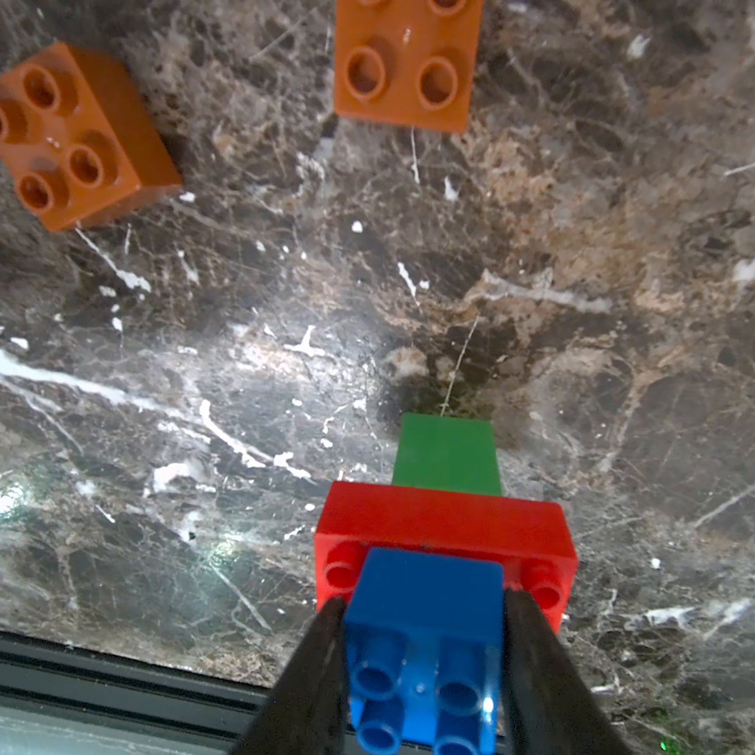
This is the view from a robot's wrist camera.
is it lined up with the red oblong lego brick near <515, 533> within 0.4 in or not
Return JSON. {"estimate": false}
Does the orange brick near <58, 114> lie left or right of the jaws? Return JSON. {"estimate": "left"}
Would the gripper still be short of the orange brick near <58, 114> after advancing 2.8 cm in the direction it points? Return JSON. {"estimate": true}
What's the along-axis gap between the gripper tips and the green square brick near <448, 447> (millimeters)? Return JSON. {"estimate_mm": 51}
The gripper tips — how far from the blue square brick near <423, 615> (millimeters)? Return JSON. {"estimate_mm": 12}
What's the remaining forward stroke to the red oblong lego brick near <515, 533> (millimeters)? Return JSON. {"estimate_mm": 16}
